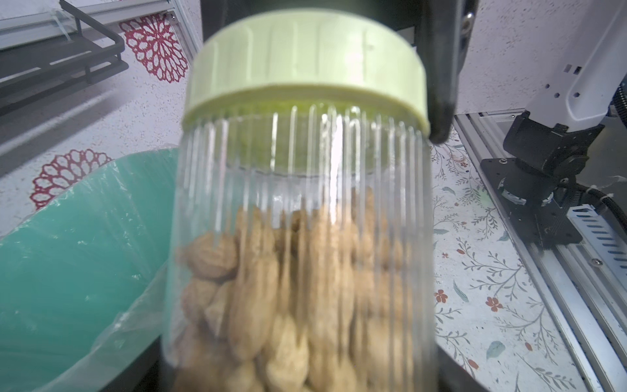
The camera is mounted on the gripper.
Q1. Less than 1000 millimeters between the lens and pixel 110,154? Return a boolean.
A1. True

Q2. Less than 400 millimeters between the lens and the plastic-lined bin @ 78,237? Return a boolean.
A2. True

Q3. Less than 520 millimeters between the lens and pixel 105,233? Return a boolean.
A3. True

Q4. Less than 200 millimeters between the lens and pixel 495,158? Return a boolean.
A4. False

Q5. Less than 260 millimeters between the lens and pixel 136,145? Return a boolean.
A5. False

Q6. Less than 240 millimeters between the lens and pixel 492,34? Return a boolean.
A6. False

